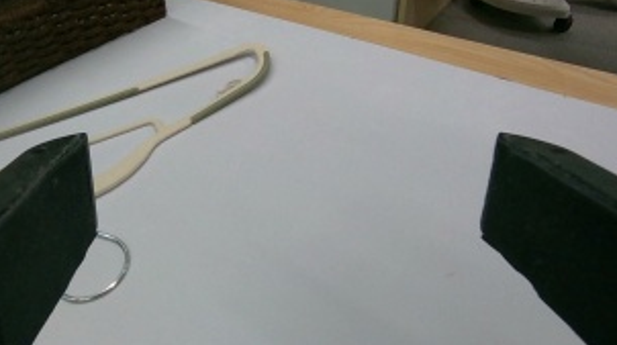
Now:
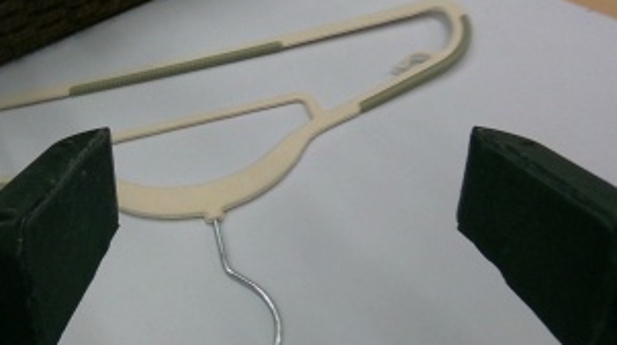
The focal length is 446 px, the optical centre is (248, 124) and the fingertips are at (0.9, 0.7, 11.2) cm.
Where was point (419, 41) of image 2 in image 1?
[237, 72]
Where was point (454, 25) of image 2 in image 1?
[259, 58]
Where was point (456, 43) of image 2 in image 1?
[259, 70]
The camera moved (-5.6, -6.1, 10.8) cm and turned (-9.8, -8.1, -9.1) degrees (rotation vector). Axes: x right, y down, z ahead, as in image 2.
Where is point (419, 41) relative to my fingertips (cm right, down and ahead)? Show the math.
Match in image 1: (237, 72)
Lens distortion: small
Corrected for the turn = (237, 72) rotated by (9.8, 8.1, 9.1) degrees = (316, -4)
Disparity in x = 316 - 419 = -103 px
Pixels from centre = 316 - 248 = 68 px
Depth = (focal length * move right - pixels from centre * move ahead) / disparity = (446 * (-5.6) - 68 * 10.8) / (-103) = (-2497.6 - 734.4) / (-103) = -3232 / (-103) = 31.4 cm
Right of the camera = (x - centre x) * depth / focal length = (419 - 248) * 31.4 / 446 = 12.0 cm
Down from the camera = (y - centre y) * depth / focal length = (41 - 124) * 31.4 / 446 = -5.8 cm
From the fingertips = (right, down, depth) - fingertips = (12.0, -5.8, 31.4) - (0.9, 0.7, 11.2) = (11.1, -6.5, 20.2) cm
Would closing now pinch that exact spot? no
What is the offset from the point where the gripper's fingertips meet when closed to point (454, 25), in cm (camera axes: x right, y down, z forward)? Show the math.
Match in image 1: (259, 58)
Lens distortion: small
Corrected for the turn = (259, 58) rotated by (9.8, 8.1, 9.1) degrees = (342, -16)
Disparity in x = 342 - 454 = -112 px
Pixels from centre = 342 - 248 = 94 px
Depth = (focal length * move right - pixels from centre * move ahead) / disparity = (446 * (-5.6) - 94 * 10.8) / (-112) = (-2497.6 - 1015.2) / (-112) = -3512.8 / (-112) = 31.4 cm
Right of the camera = (x - centre x) * depth / focal length = (454 - 248) * 31.4 / 446 = 14.5 cm
Down from the camera = (y - centre y) * depth / focal length = (25 - 124) * 31.4 / 446 = -7.0 cm
From the fingertips = (right, down, depth) - fingertips = (14.5, -7.0, 31.4) - (0.9, 0.7, 11.2) = (13.6, -7.7, 20.2) cm
Would closing now pinch that exact spot? no
